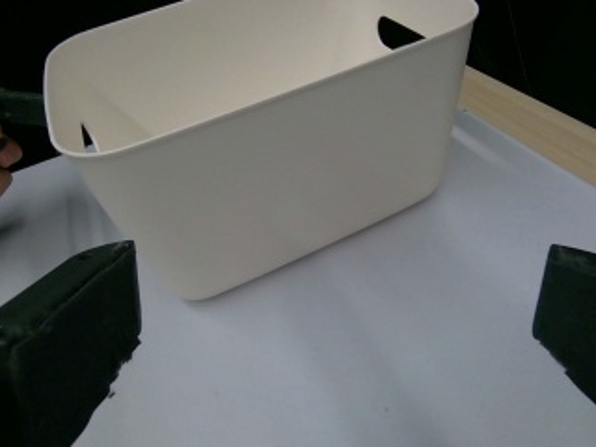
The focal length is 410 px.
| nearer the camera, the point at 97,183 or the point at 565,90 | The point at 97,183. |
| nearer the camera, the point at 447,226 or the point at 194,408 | The point at 194,408. |
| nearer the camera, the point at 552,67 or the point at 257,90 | The point at 257,90. |
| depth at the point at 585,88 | 1169 mm. |
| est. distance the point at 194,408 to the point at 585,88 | 1382 mm. |
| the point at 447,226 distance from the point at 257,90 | 218 mm. |
